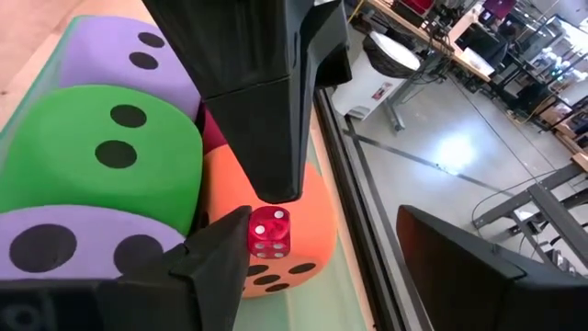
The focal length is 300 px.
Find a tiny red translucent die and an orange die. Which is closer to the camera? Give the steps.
Tiny red translucent die: at (268, 239), depth ~ 9.8 cm
Orange die: at (300, 221), depth ~ 16.8 cm
Comparison: 9.8 < 16.8
Closer: tiny red translucent die
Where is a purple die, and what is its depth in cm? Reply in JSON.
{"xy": [119, 54], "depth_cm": 17.6}
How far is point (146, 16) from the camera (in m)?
0.36
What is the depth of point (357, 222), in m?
0.30
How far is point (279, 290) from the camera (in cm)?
20.4
